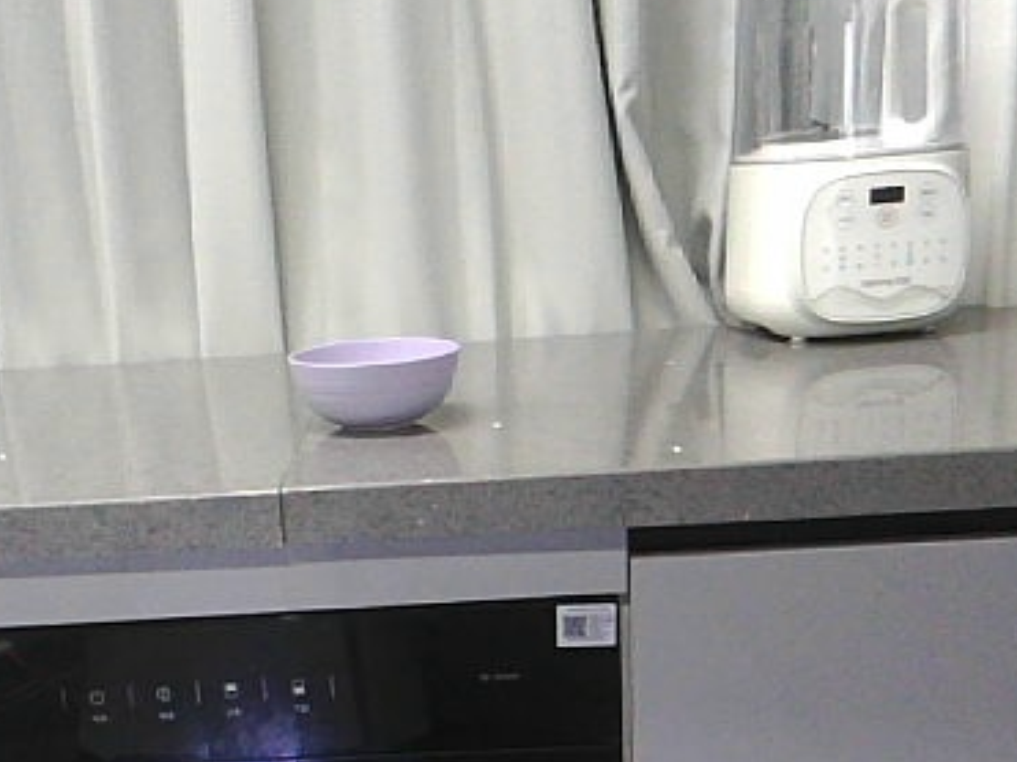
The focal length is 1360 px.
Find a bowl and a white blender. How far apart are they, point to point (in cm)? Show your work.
Bowl: at (360, 382), depth: about 99.9 cm
White blender: at (845, 176), depth: about 121.7 cm
Gap across the image: about 48.0 cm
Depth gap = 121.7 - 99.9 = 21.8 cm
Distance = sqrt(gap across the image^2 + depth gap^2) = sqrt(48.0^2 + 21.8^2) = 52.7 cm
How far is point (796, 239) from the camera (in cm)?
124.1
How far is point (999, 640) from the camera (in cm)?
90.7
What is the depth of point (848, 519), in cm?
88.5
